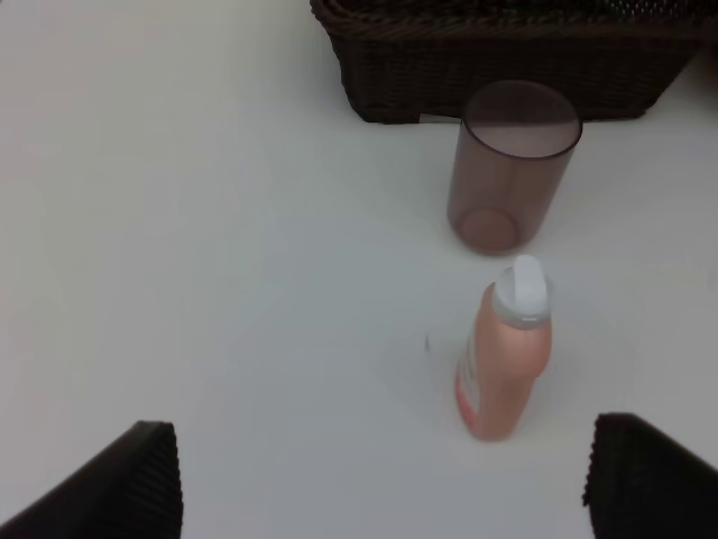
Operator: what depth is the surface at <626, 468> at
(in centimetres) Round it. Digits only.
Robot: 11
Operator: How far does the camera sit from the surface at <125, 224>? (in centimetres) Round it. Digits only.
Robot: 47
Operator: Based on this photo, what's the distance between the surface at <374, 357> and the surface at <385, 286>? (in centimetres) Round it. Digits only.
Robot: 5
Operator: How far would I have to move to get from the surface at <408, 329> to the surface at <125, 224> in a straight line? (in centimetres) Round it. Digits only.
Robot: 21
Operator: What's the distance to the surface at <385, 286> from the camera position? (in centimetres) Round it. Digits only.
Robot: 45
